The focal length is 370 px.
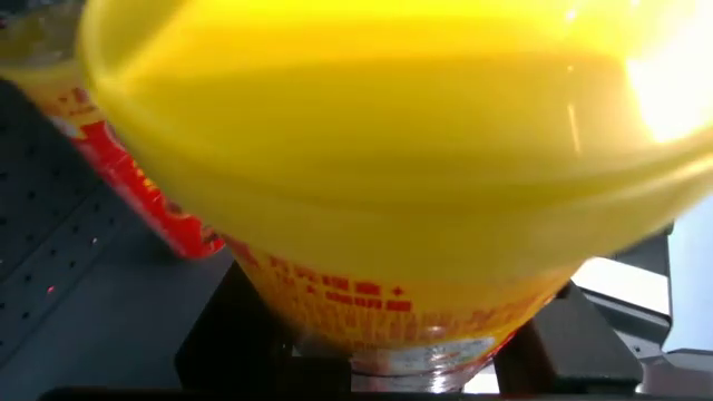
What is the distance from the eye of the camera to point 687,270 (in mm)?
426

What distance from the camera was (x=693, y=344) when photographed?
0.390m

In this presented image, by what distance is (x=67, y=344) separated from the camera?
0.298 metres

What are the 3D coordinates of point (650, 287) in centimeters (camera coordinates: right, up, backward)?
(33.4, -9.2, -41.2)

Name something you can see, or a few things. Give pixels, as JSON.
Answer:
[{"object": "chips can", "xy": [379, 167]}]

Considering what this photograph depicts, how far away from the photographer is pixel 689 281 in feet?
1.375

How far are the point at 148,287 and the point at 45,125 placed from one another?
15.1 cm

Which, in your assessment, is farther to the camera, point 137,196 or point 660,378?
point 660,378

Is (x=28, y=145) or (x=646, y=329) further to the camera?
(x=646, y=329)

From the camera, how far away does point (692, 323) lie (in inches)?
15.65

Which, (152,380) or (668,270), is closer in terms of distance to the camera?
(152,380)

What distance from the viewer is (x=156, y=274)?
331 millimetres

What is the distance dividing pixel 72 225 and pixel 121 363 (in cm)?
12.7

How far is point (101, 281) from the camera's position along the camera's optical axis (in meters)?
0.329

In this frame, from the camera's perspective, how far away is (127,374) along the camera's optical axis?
283 millimetres

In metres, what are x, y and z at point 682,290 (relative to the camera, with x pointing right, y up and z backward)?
(0.372, -0.095, -0.414)

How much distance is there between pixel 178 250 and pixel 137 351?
0.087m

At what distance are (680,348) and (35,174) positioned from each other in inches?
24.82
